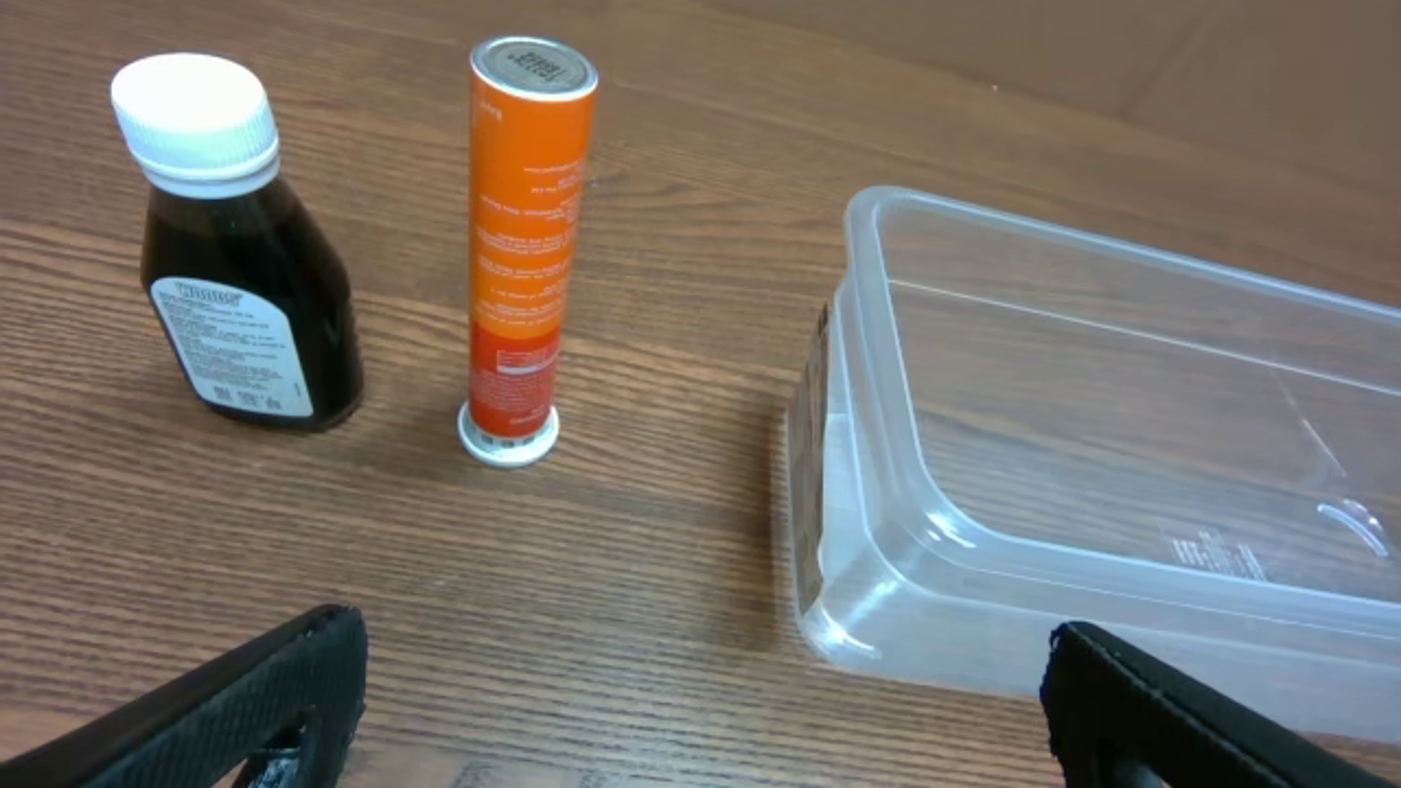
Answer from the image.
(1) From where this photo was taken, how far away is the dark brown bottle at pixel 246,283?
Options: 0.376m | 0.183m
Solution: 0.183m
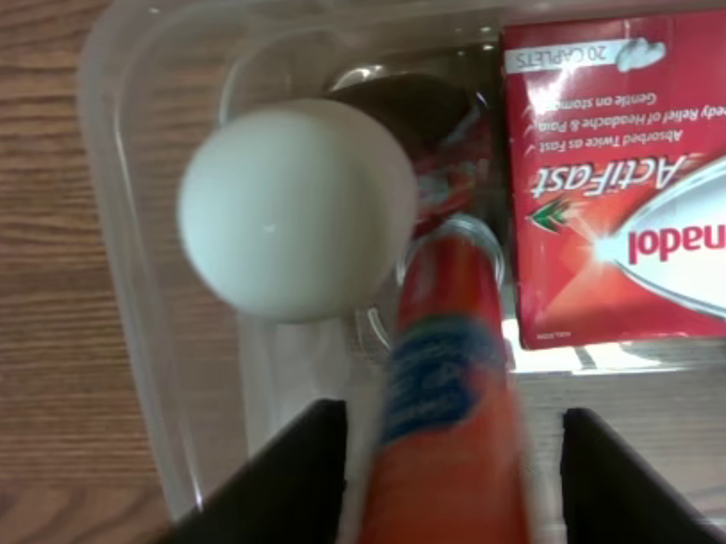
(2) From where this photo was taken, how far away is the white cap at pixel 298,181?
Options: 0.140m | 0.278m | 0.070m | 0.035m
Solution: 0.070m
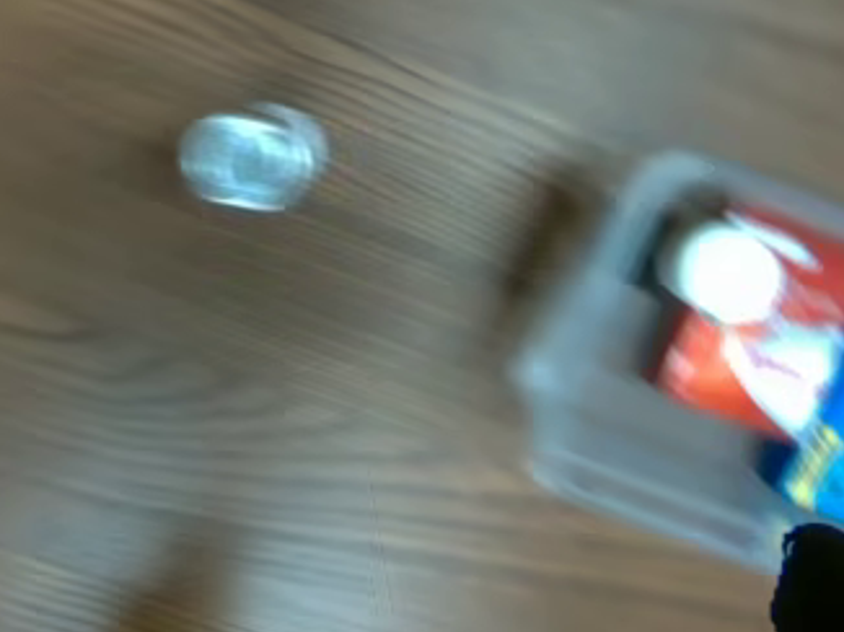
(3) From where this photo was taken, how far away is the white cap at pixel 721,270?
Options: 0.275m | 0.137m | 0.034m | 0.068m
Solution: 0.275m
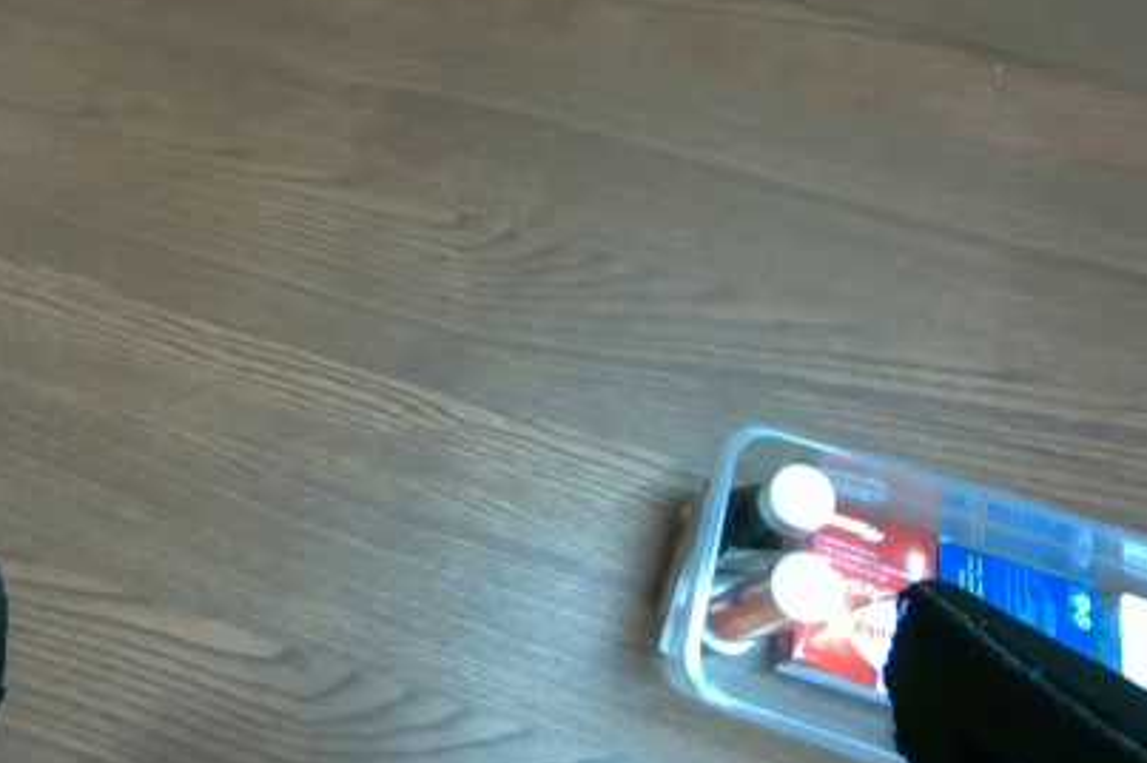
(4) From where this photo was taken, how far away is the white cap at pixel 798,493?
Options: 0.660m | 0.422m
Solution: 0.422m
